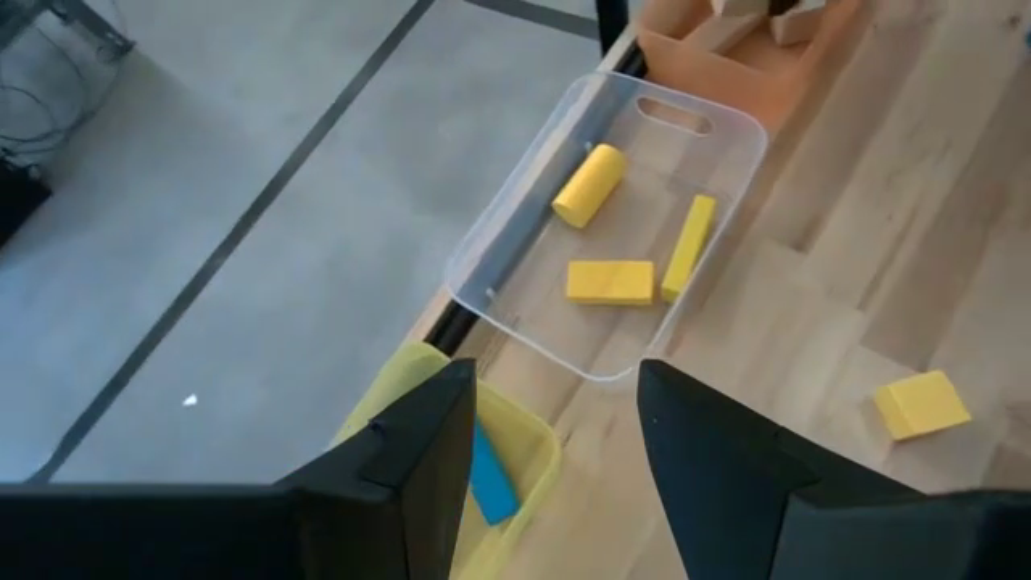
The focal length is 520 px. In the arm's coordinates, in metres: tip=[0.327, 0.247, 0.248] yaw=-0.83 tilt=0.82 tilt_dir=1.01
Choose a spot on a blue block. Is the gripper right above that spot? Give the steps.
Blue block: at (490, 474)
Going straight down, the gripper lands at: (646, 485)
Offset right in the image ≈ -0.097 m
Offset up in the image ≈ 0.008 m
Image right, in the arm's axes = (cos(yaw), sin(yaw)) = (cos(-0.83), sin(-0.83)) = (0.675, -0.738)
Image up, in the arm's axes = (-sin(yaw), cos(yaw)) = (0.738, 0.675)
Move = offset right × image right + offset up × image up = -0.097 × (0.675, -0.738) + 0.008 × (0.738, 0.675) = (-0.060, 0.077) m
New position = tip + move = (0.327, 0.247) + (-0.060, 0.077) = (0.267, 0.324) m
Length of the move = √((-0.060)² + 0.077²) = 0.098 m
Lined up (within 0.02 m)? 0.098 ≥ 0.02, so no
